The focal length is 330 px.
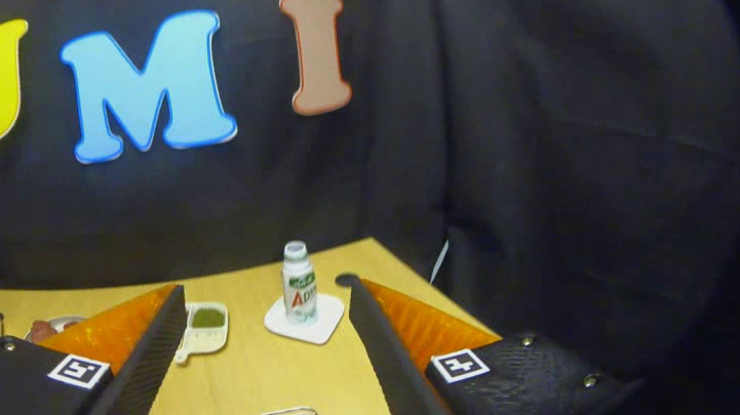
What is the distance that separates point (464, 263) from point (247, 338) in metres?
0.573

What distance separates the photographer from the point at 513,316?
779mm

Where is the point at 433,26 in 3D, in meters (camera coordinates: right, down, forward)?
(0.182, -0.465, 0.658)

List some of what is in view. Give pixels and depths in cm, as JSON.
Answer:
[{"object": "wooden table", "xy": [231, 391], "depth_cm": 40.7}, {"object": "white coaster", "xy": [307, 322], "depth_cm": 56.3}]

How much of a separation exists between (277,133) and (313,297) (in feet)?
1.199

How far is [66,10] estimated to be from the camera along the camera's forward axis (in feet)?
0.946

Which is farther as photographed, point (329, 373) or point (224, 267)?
point (224, 267)

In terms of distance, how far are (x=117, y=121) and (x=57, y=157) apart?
14.8 centimetres

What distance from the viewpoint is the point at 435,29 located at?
26.15 inches

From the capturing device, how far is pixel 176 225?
573 mm

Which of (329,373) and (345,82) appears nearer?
(329,373)

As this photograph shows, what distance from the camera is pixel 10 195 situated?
346 millimetres

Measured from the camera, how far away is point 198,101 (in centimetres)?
50.4

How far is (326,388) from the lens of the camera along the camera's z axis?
1.455 ft

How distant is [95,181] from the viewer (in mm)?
449

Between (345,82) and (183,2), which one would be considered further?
(345,82)

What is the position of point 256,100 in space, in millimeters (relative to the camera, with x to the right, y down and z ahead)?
(-210, -230, 565)

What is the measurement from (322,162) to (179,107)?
0.330m
